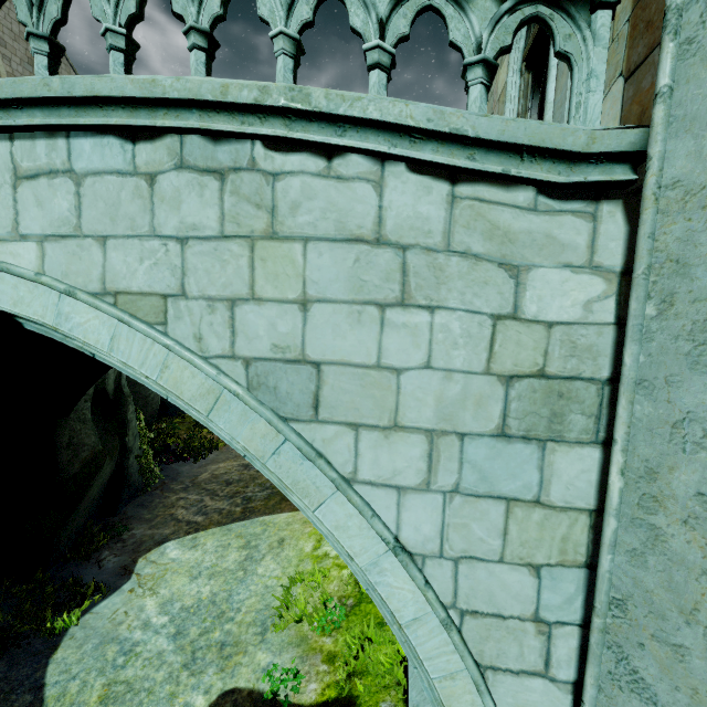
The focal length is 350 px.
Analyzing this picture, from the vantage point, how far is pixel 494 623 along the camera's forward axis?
248 centimetres

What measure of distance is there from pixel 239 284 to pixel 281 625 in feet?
19.1

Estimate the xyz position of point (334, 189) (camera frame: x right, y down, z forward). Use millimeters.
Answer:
(-129, -1091, 2352)

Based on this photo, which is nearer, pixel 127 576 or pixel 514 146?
pixel 514 146

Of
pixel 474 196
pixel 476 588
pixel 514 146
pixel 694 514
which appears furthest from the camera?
pixel 476 588

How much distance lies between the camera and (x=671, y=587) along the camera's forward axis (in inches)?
69.8

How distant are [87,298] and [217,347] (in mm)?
1044

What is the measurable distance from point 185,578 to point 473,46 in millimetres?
8990

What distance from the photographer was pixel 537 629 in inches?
96.3

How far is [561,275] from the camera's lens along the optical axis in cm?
220

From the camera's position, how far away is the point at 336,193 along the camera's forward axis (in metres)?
2.35

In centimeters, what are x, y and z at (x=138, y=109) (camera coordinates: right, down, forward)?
(-146, -166, 241)

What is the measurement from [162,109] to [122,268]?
3.72 ft

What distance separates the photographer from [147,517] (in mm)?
8953

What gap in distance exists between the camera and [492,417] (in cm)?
234

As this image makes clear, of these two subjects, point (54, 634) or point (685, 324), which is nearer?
point (685, 324)

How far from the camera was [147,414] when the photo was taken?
11.1m

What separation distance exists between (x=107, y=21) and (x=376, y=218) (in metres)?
2.64

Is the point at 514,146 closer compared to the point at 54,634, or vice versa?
the point at 514,146

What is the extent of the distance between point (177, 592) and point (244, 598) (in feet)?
4.40

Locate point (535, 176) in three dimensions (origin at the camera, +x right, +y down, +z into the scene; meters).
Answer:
(1.07, -1.04, 2.07)

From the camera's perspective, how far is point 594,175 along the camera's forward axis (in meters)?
2.04

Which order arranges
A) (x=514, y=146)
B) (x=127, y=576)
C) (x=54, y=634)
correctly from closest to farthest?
(x=514, y=146) < (x=54, y=634) < (x=127, y=576)
